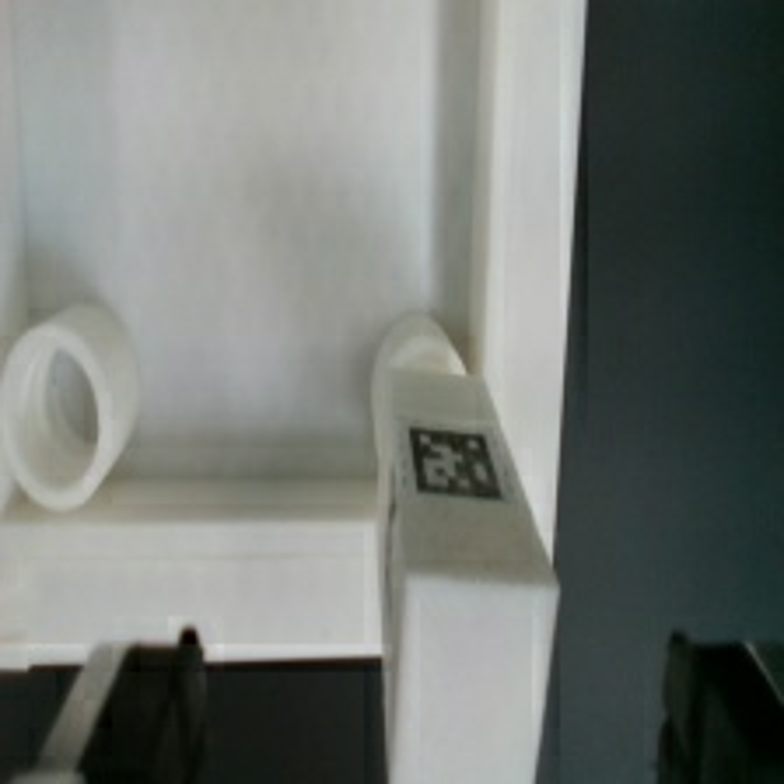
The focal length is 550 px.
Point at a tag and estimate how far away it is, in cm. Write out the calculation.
Location: (449, 463)
Edges: (414, 463), (491, 463)
Size in the image = 491 − 414 = 77 px
Physical size ≈ 1.9 cm
Distance from the camera = focal length × physical size ÷ size in the image = 550 × 1.9 ÷ 77 = 13.6 cm
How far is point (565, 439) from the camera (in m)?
0.214
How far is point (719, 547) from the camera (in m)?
0.227
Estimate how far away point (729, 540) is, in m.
0.227
